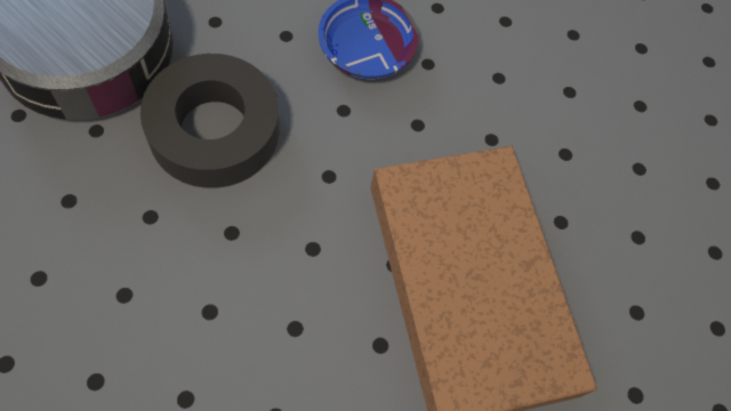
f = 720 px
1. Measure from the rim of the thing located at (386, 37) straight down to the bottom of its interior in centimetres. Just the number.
0.9
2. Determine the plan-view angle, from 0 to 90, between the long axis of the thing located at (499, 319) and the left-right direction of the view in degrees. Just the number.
77
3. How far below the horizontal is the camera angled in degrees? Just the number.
65
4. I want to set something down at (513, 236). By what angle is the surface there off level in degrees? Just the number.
0
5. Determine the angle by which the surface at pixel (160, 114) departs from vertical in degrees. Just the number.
90
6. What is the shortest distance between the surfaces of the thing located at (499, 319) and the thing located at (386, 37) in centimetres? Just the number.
5.4
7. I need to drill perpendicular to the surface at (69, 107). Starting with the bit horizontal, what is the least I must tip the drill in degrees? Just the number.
0
